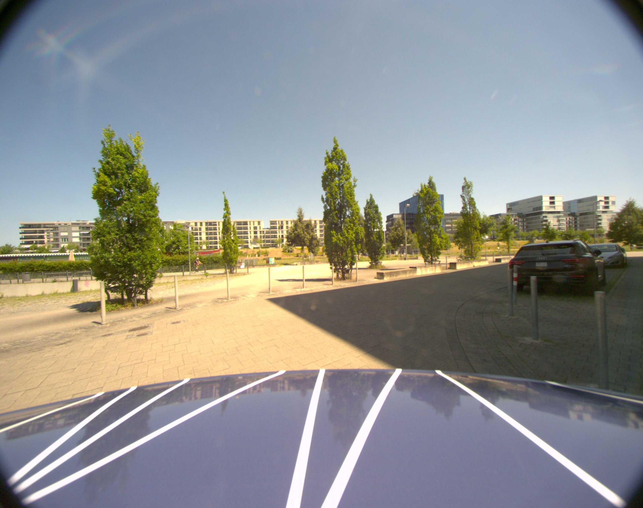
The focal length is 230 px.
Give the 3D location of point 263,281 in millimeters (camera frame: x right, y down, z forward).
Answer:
(-3815, 1599, 14532)

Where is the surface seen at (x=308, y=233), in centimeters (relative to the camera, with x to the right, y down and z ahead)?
(-201, -339, 3316)

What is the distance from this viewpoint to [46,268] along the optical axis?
2902cm

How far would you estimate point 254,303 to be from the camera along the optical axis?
755 centimetres

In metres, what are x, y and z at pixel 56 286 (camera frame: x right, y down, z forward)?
(-21.01, 2.35, 17.83)

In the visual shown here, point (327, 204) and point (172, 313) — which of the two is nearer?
point (172, 313)

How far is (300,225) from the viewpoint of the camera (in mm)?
31742

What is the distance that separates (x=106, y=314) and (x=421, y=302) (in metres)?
9.19

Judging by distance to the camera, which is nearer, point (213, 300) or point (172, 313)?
point (172, 313)

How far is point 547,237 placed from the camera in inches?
1988

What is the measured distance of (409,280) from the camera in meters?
12.3

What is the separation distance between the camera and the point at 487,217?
3290 cm

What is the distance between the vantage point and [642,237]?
3676cm

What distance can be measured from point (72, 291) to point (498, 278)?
29751 mm

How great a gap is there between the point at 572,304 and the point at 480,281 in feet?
16.7

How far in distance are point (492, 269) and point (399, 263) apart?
1167 centimetres

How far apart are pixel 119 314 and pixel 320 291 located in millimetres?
6494

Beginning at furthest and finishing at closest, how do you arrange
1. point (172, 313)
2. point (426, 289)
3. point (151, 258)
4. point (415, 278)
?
1. point (415, 278)
2. point (426, 289)
3. point (151, 258)
4. point (172, 313)

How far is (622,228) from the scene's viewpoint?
1472 inches

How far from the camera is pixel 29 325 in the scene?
5.82 m

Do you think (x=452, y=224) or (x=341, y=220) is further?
(x=452, y=224)

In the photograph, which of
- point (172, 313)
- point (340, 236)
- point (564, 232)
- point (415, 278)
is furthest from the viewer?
point (564, 232)

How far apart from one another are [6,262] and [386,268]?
1917 inches
